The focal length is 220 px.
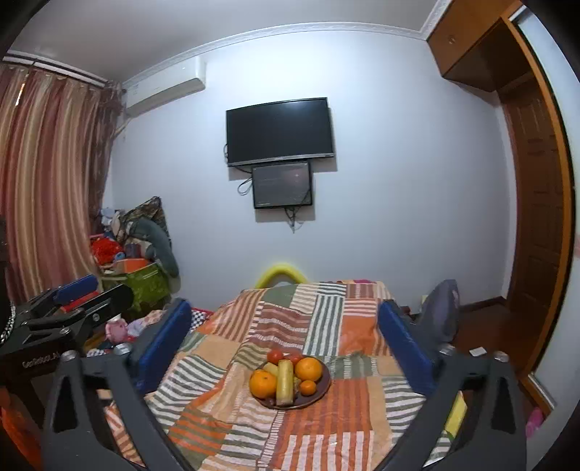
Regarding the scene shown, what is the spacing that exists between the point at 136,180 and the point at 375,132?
6.659 ft

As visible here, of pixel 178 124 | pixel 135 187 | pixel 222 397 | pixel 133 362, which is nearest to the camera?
pixel 133 362

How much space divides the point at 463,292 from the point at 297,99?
79.28 inches

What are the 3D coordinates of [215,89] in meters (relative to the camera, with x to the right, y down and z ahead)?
(-0.546, -1.222, 1.453)

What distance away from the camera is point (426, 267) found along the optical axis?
4.700 feet

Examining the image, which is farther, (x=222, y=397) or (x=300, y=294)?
(x=300, y=294)

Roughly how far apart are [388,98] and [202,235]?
1764 millimetres

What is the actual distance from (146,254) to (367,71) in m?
2.22

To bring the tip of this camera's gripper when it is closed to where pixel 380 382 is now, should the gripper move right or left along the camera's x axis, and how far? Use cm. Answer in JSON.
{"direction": "right", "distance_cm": 22.1}

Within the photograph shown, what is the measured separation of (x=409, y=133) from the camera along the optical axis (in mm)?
1299

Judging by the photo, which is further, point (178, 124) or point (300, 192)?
point (178, 124)

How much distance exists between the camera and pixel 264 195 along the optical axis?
145.6 cm

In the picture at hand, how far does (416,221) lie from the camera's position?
139.7 centimetres

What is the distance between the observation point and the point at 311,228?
5.002 ft

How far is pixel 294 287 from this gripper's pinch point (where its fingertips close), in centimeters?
77.3

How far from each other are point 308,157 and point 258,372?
1.28 metres

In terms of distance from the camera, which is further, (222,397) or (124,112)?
(124,112)

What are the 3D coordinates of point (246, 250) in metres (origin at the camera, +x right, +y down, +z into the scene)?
(-0.267, 0.070, 1.620)

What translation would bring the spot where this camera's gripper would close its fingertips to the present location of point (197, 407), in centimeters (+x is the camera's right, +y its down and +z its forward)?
(-18.9, 32.8, 23.1)

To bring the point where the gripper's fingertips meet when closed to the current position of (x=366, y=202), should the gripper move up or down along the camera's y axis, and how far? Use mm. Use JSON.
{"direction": "up", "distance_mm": 295}

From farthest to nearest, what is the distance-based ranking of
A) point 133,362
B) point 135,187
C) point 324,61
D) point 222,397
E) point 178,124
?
1. point 135,187
2. point 178,124
3. point 324,61
4. point 222,397
5. point 133,362

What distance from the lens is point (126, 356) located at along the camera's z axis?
7.5cm

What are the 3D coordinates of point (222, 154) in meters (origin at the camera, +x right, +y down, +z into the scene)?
(-0.448, -0.635, 1.532)

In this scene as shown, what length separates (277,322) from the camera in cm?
69.0

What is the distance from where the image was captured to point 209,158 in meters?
1.55

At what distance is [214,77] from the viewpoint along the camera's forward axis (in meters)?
1.44

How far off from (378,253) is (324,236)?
411mm
